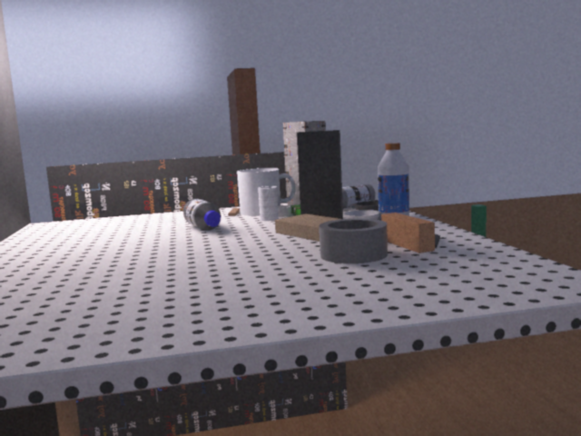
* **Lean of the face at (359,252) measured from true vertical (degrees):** 0
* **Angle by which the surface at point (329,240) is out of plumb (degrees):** 0
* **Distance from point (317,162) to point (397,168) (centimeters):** 16.2
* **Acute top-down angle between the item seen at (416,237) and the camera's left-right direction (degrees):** 70
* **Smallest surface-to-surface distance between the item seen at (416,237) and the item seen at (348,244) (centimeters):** 3.6
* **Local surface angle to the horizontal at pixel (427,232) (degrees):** 90
